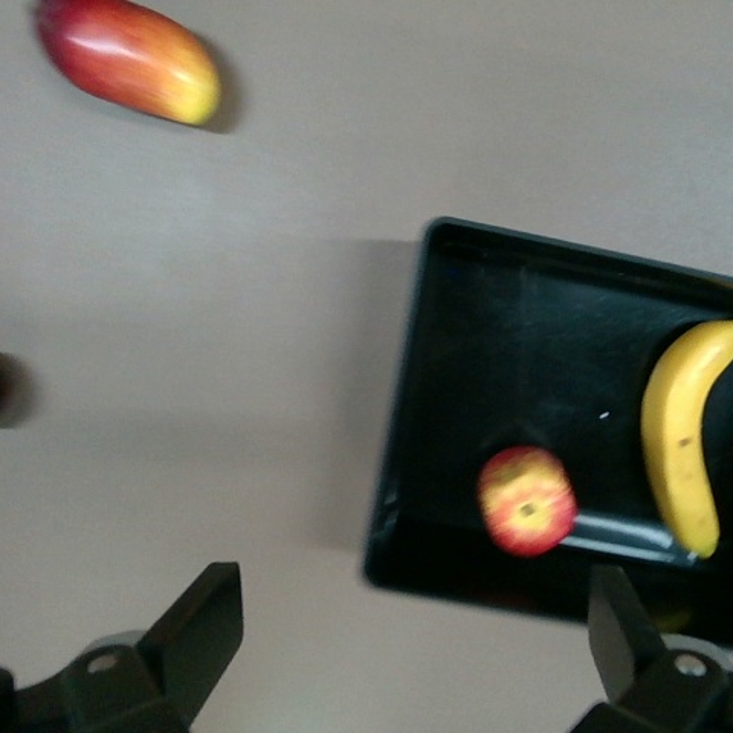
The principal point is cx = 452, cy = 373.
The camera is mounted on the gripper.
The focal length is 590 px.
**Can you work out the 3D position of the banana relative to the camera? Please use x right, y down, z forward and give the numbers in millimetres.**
[167, 0, 422]

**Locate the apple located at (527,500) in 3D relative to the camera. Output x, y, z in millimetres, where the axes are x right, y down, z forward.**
[53, 89, 413]

